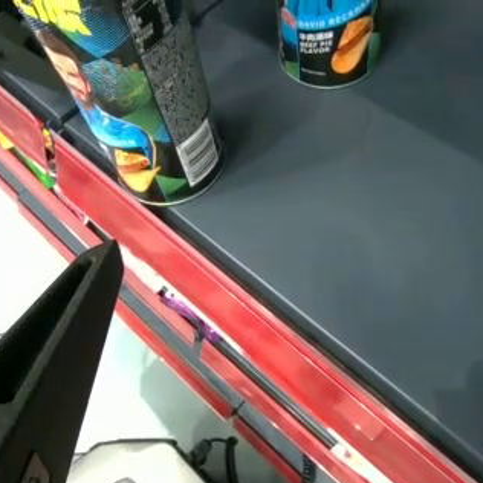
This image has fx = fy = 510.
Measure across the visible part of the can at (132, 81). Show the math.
Physical size ≈ 6.1 cm
Opposite edges: (81, 111), (195, 45)
Size in pixels = sqrt((195 - 81)^2 + (111 - 45)^2) = 132 px
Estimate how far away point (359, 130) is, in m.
0.308
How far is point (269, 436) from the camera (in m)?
1.026
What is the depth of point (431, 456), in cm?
21.9
